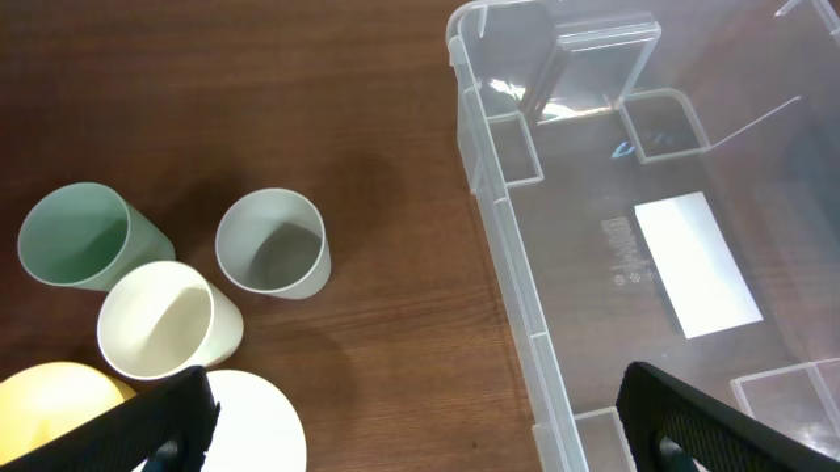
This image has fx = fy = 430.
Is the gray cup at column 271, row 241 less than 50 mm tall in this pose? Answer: No.
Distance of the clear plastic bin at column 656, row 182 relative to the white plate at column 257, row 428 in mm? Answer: ~414 mm.
